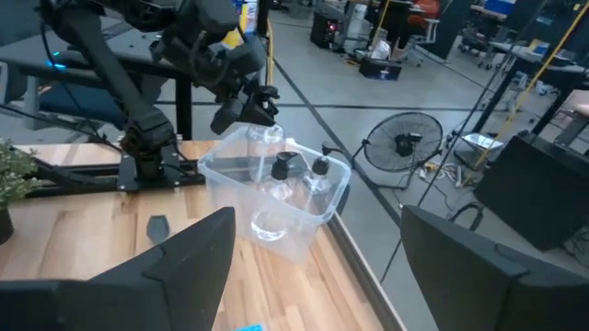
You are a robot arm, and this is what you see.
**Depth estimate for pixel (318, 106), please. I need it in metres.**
around 3.163 metres

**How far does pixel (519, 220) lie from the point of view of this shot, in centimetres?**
around 208.7 centimetres

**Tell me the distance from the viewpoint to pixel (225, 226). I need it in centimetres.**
around 9.2 centimetres

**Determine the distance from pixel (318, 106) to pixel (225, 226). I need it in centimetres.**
around 315.7 centimetres

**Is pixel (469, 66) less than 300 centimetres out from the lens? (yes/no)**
no

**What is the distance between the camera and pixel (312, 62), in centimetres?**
around 427.3 centimetres

